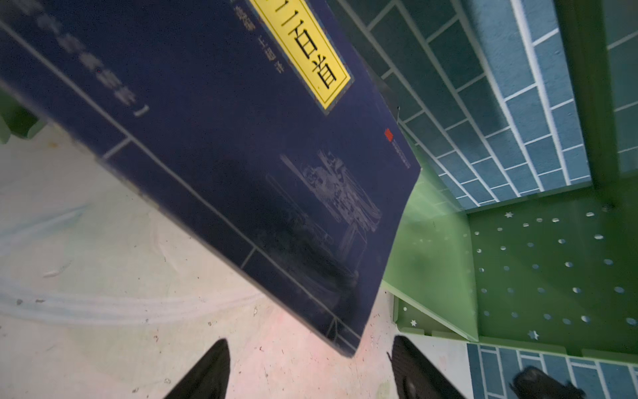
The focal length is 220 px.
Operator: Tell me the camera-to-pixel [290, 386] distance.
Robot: 25.5 cm
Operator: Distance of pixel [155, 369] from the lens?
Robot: 18.4 cm
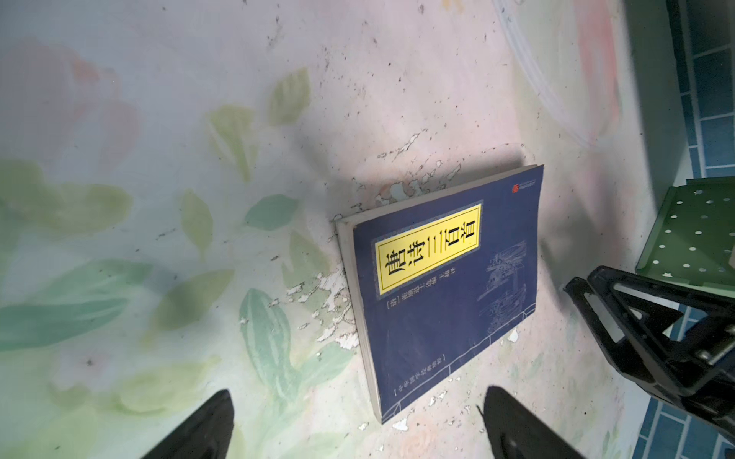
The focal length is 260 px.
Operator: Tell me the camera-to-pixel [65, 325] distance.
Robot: 9.7 cm
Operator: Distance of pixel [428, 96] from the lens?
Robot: 16.7 cm
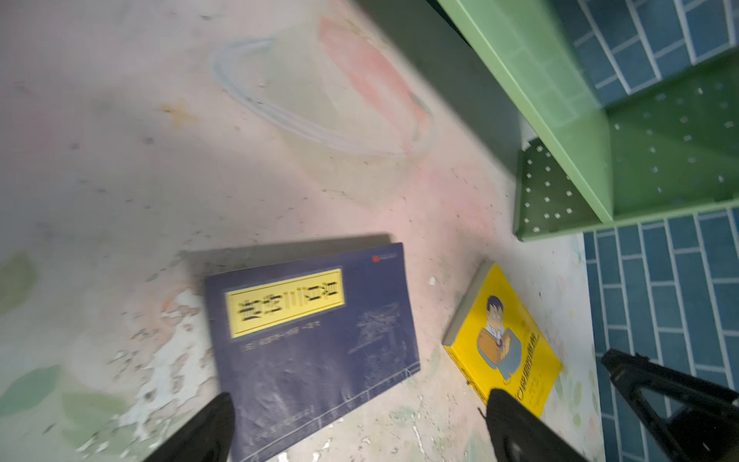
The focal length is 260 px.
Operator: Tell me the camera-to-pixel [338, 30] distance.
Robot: 28.8 cm
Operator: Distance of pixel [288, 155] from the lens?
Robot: 23.4 cm
